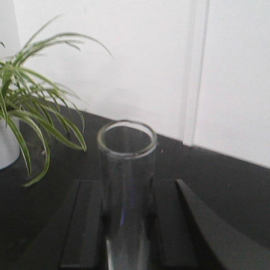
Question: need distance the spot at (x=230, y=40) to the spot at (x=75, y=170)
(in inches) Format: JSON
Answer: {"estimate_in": 18.2}

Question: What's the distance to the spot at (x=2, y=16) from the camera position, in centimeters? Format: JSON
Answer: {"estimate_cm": 97.4}

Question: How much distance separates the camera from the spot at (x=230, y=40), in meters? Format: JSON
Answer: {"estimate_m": 0.631}

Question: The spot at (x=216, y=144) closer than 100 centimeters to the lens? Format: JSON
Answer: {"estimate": true}

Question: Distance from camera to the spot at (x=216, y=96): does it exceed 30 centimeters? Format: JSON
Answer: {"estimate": true}

